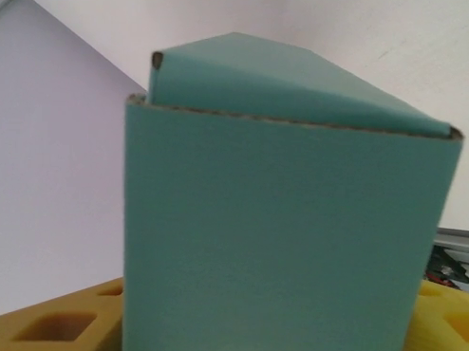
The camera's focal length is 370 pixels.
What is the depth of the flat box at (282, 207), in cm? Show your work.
Actual size ≈ 4.7 cm
Endpoints: (125, 206), (442, 209)
Size in the image = √((442 - 125)² + (209 - 206)²) = 317 px
Depth = focal length · actual size / size in the image = 370 · 4.7 / 317 = 5.5 cm
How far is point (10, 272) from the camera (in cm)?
64.4
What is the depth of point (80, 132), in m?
0.703
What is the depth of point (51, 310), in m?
0.071
